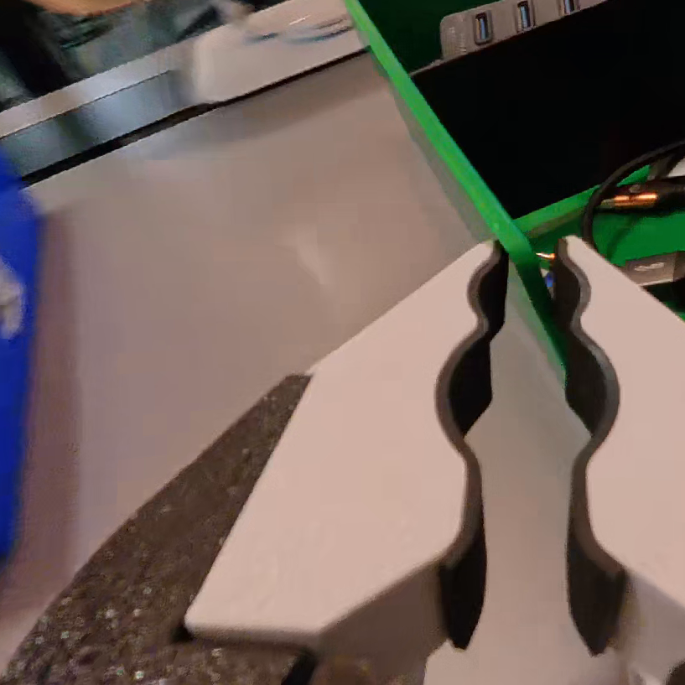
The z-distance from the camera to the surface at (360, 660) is 68 millimeters.
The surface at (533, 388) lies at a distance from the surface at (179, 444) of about 136 millimeters.
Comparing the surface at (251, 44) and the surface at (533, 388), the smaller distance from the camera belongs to the surface at (533, 388).
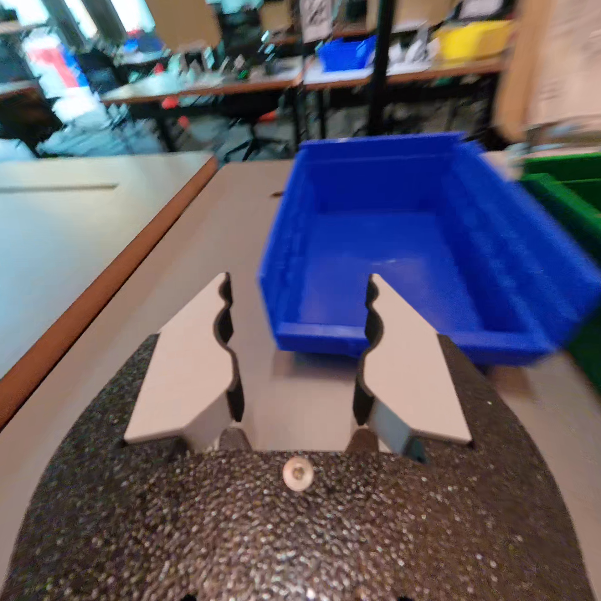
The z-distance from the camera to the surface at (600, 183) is 268 millimeters.
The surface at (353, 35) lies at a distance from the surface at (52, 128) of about 3223 millimeters.
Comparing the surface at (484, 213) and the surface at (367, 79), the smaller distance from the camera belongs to the surface at (484, 213).
